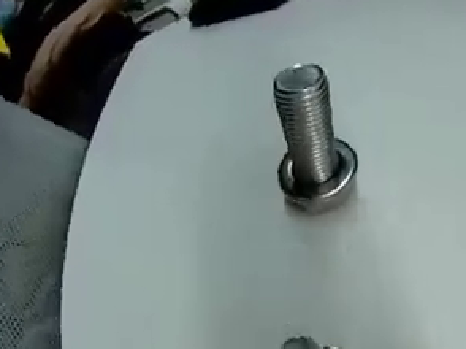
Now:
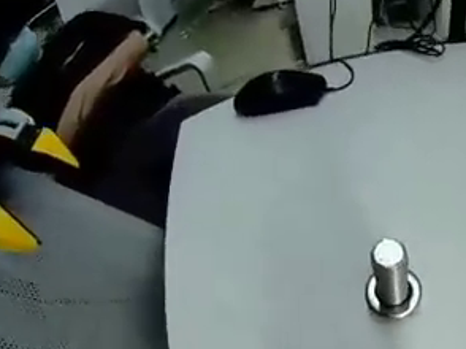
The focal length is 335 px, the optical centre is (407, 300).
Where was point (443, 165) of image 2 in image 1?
[411, 57]
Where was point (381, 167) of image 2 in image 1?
[336, 56]
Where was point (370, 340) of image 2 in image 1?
[287, 238]
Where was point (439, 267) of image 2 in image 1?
[394, 153]
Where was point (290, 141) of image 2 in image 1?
[240, 41]
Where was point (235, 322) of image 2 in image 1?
[134, 225]
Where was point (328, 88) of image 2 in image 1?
out of view
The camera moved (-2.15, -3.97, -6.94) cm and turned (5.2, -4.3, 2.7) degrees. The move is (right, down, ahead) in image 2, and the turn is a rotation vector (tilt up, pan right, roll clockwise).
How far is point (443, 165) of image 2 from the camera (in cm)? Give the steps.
Same point in image 1: (411, 57)
Lens distortion: too large to triangulate
Estimated depth ≈ 28.4 cm
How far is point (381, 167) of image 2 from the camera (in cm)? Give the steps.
Same point in image 1: (336, 56)
Lens distortion: too large to triangulate
Estimated depth ≈ 28.3 cm
